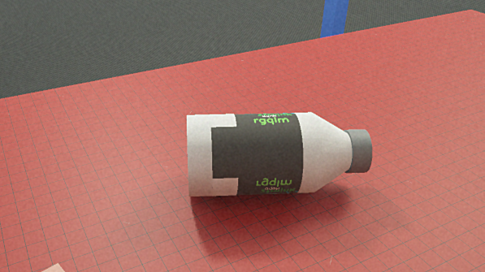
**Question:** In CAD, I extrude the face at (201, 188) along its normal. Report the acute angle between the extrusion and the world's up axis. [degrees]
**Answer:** 72 deg

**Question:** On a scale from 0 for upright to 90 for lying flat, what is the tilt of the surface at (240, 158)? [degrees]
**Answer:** 29 deg

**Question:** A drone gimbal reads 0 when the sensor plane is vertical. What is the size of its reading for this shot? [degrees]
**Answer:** 32 deg

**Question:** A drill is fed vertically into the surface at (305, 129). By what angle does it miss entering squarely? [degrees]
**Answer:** 23 deg

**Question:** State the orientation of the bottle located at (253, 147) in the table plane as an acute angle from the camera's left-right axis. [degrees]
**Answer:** 6 deg

